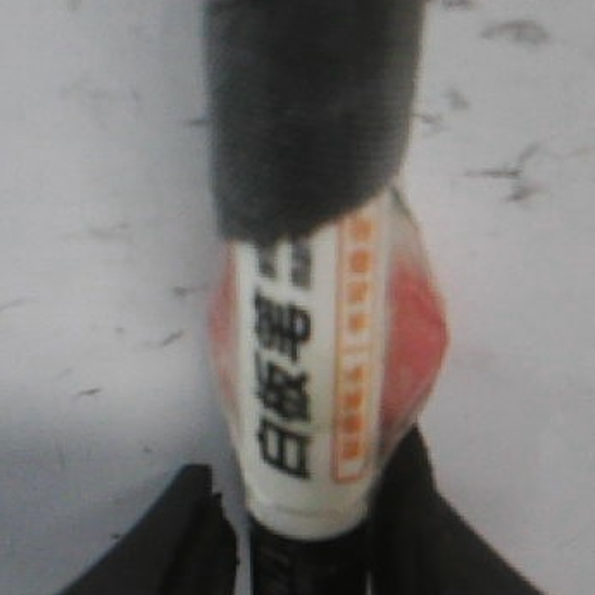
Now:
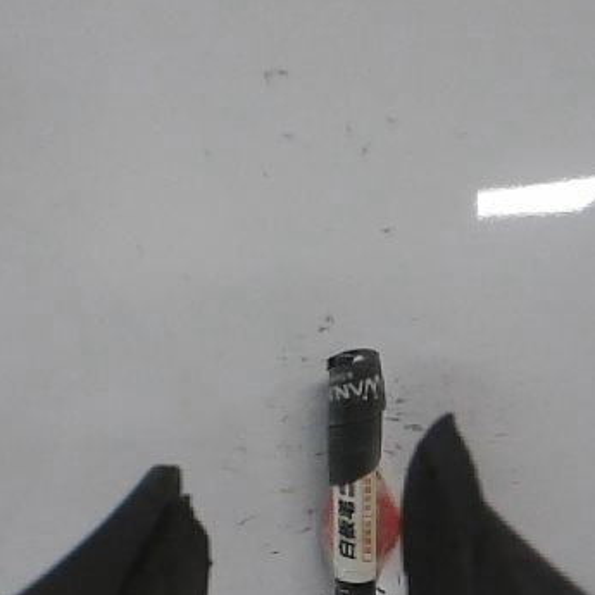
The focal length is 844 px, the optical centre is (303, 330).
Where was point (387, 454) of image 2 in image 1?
[426, 127]
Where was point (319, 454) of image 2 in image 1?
[202, 123]
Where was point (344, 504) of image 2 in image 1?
[274, 312]
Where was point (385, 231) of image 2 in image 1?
out of view
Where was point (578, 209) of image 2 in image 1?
out of view
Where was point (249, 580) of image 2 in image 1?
[29, 457]
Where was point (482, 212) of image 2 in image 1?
out of view
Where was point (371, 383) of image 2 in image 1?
out of view
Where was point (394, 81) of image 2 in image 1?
out of view
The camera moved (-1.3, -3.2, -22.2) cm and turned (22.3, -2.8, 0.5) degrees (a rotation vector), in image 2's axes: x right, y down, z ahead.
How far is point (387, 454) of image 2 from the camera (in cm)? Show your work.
Match in image 1: (426, 127)
Lens distortion: small
Without the rotation = (426, 127) rotated by (-22.3, 2.8, -0.5) degrees = (466, 459)
Disparity in x = 466 − 387 = 79 px
Pixels from centre = 466 − 303 = 163 px
Depth = (focal length × move right − pixels from centre × move ahead) ÷ disparity = (844 × (-1.3) − 163 × (-22.2)) ÷ 79 = (-1097.2 − (-3618.6)) ÷ 79 = 2521.4 ÷ 79 = 31.9 cm
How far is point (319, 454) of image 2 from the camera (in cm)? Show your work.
Match in image 1: (202, 123)
Lens distortion: small
Without the rotation = (202, 123) rotated by (-22.3, 2.8, -0.5) degrees = (245, 457)
Disparity in x = 245 − 319 = -74 px
Pixels from centre = 245 − 303 = -58 px
Depth = (focal length × move right − pixels from centre × move ahead) ÷ disparity = (844 × (-1.3) − (-58) × (-22.2)) ÷ (-74) = (-1097.2 − 1287.6) ÷ (-74) = -2384.8 ÷ (-74) = 32.2 cm
